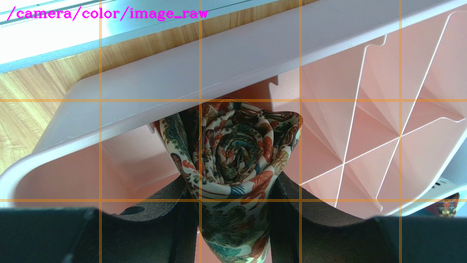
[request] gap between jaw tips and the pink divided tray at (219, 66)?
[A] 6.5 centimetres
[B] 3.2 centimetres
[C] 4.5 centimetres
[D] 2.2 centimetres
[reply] A
